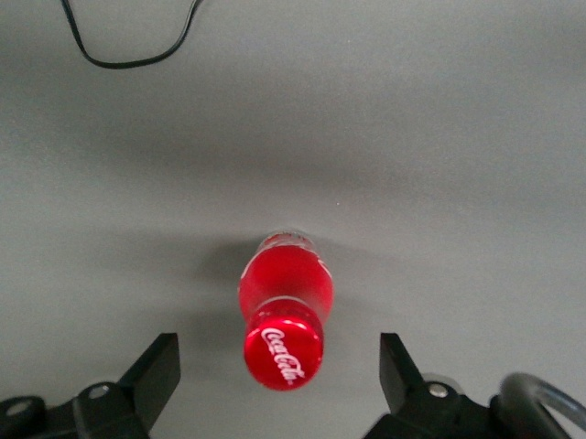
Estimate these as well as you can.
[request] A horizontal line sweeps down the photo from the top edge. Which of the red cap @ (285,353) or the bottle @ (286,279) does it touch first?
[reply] the bottle
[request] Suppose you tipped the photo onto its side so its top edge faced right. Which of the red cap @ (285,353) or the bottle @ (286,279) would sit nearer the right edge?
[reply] the bottle
